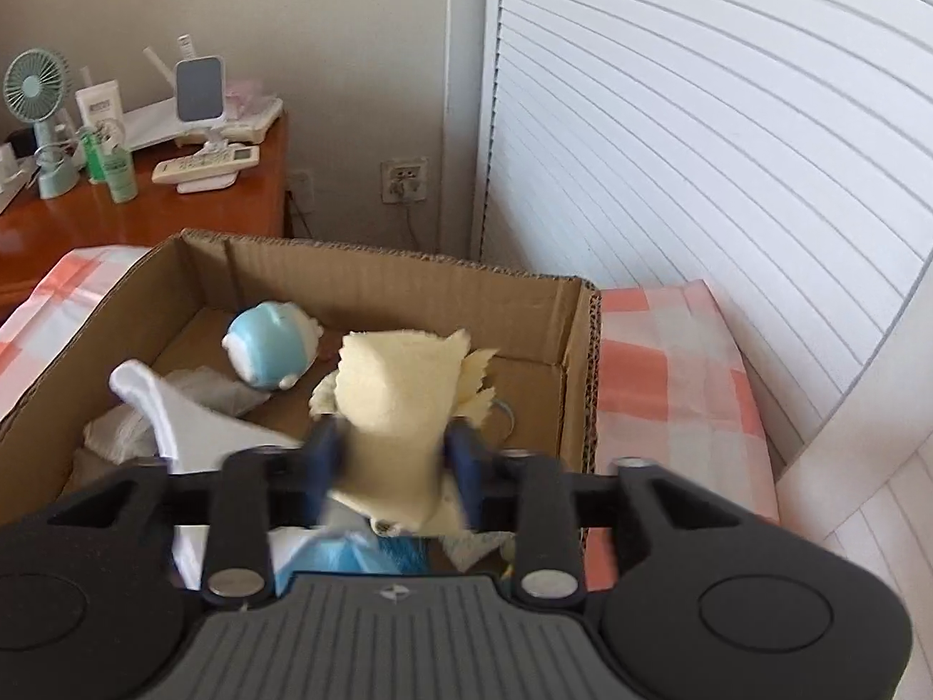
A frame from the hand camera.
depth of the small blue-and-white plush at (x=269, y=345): 26cm
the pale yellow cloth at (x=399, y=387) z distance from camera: 14cm
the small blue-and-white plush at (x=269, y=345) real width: 5cm
